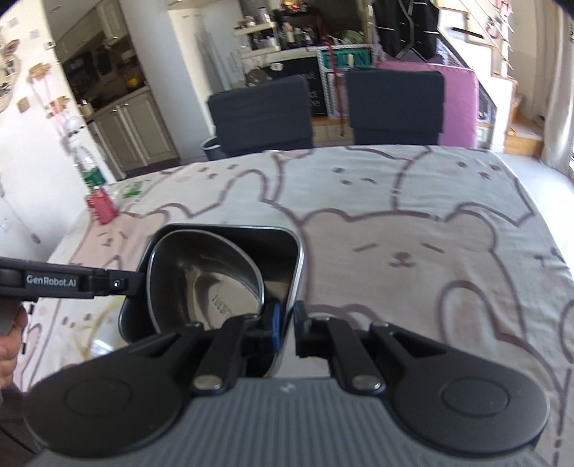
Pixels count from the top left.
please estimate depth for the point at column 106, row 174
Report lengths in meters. 1.216 meters.
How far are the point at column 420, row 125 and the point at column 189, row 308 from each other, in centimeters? 104.1 centimeters.
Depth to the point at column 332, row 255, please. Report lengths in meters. 0.387 meters.
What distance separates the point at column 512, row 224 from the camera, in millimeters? 340 millimeters.
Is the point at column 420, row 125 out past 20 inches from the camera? Yes.
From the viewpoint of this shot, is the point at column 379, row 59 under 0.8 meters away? No.
